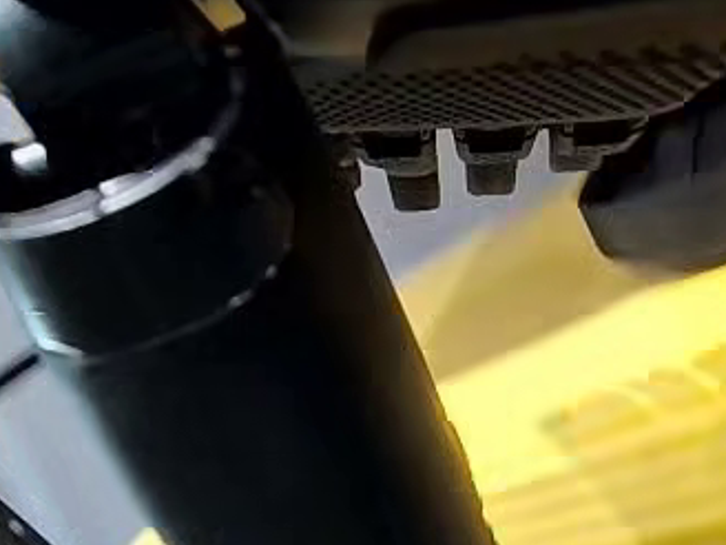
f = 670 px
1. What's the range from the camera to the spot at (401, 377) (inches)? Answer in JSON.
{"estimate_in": 2.8}
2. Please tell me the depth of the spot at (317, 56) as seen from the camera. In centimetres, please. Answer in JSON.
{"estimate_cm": 6.7}
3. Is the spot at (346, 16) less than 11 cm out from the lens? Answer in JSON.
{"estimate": true}
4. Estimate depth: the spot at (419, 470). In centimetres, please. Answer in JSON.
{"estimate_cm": 7.1}
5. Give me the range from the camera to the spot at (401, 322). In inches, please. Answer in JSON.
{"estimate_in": 2.9}
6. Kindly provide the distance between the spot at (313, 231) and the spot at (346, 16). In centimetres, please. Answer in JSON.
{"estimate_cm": 1.8}
